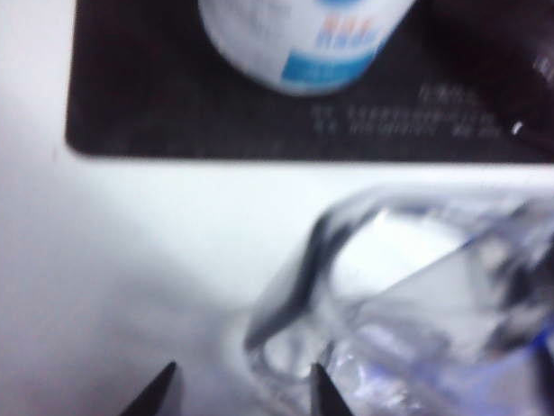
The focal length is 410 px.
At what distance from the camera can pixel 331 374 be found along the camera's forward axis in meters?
0.139

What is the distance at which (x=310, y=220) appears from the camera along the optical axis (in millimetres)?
160

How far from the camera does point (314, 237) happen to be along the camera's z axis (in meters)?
0.157

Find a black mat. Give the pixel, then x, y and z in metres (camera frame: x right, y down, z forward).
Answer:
(215,115), at (-0.025, -0.037, 0.166)

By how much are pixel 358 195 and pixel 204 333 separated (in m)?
0.082

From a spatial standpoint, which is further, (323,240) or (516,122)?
(516,122)

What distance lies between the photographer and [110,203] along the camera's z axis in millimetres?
142

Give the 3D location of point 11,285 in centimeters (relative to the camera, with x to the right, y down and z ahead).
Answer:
(-8.0, 2.3, 12.5)

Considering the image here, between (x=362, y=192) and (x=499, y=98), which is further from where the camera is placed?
(x=499, y=98)

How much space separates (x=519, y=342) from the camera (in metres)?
0.163

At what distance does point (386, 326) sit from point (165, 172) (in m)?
0.100

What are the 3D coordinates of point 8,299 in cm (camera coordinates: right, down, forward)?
(-8.0, 2.7, 12.4)

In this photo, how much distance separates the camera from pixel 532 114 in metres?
0.197

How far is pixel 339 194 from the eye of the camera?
0.550ft

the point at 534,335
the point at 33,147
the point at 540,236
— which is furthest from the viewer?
the point at 540,236

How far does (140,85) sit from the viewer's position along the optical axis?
0.532 ft

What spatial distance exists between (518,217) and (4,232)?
0.676ft

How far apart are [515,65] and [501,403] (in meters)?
0.150
